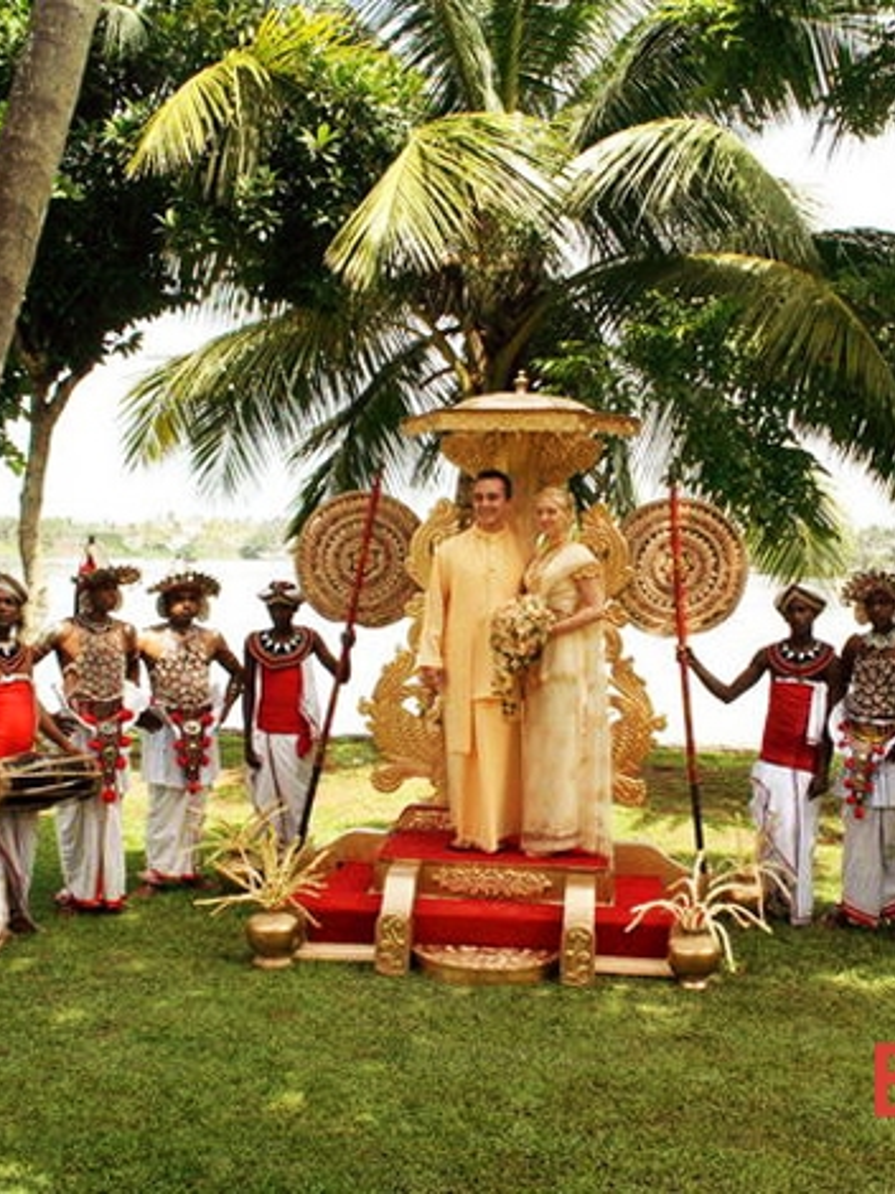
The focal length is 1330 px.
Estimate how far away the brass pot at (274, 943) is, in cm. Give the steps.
Opposite edges: (244, 934), (304, 934)
True span ≈ 25.4 cm
Span in the image = 304 - 244 = 60 px
Distance from the camera = focal length * true span / span in the image = 1330 * 25.4 / 60 = 563.0 cm
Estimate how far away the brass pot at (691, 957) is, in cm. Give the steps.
Opposite edges: (695, 929), (695, 988)
True span ≈ 24.6 cm
Span in the image = 988 - 929 = 59 px
Distance from the camera = focal length * true span / span in the image = 1330 * 24.6 / 59 = 554.5 cm
